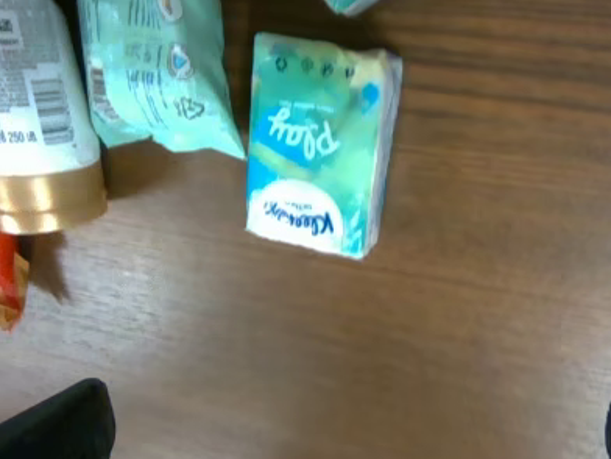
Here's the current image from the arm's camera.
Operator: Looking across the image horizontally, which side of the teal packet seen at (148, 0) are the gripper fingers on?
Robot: right
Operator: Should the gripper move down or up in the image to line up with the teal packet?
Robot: up
